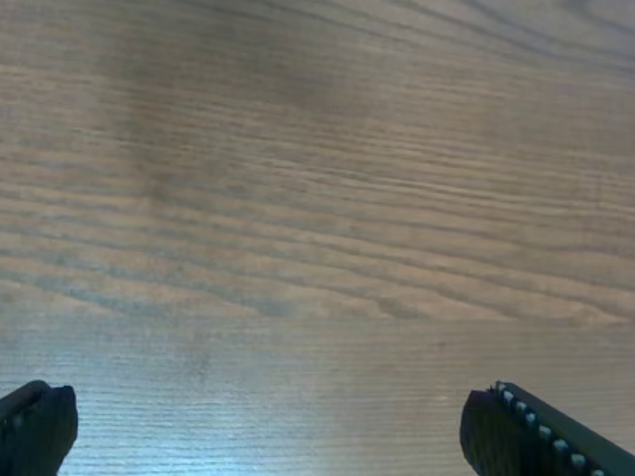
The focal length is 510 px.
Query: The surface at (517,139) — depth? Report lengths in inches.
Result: About 15.1 inches
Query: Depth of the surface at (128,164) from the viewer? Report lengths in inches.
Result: About 11.5 inches
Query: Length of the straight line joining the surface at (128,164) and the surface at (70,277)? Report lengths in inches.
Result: About 2.9 inches
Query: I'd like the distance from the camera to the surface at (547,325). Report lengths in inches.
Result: About 15.0 inches
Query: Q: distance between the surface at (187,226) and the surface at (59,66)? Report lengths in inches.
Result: About 4.7 inches
